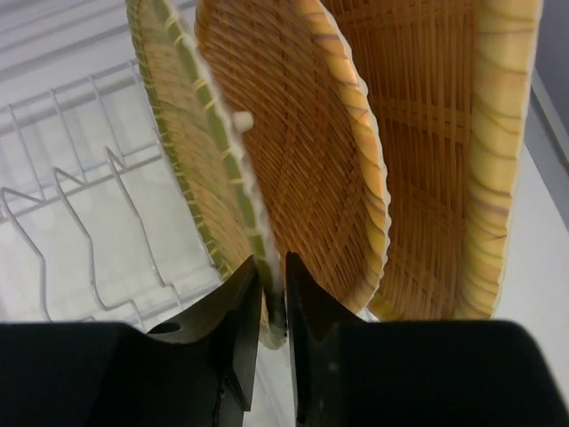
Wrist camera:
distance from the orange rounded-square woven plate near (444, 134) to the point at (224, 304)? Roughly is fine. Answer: 0.08 m.
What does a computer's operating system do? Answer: It manages the computer's hardware and lets programs run on it.
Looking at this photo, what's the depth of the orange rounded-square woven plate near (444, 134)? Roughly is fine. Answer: 0.10 m.
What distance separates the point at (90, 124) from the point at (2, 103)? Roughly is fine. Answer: 0.07 m.
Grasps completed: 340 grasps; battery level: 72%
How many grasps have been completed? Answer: 340 grasps
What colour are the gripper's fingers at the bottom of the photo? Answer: Black
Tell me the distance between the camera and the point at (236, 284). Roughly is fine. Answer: 0.11 m.
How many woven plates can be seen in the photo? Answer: There are three woven plates.
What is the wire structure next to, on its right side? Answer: Woven plates
